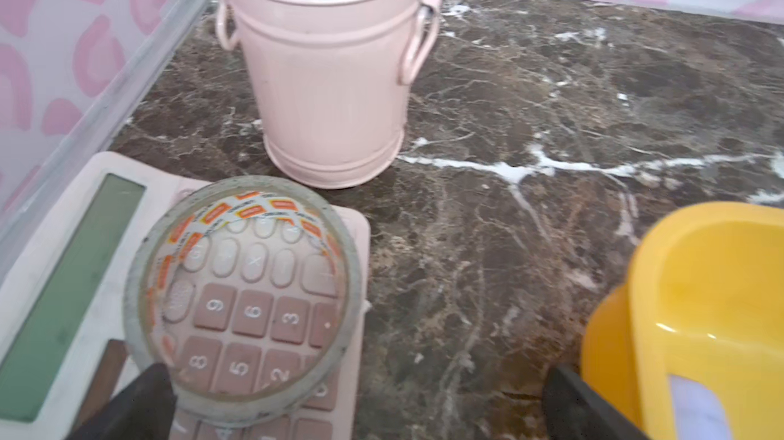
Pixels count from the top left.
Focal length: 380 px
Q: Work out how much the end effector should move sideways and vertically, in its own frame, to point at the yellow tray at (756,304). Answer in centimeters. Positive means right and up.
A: [17.5, -3.5]
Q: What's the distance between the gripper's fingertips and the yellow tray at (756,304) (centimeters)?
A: 18.8
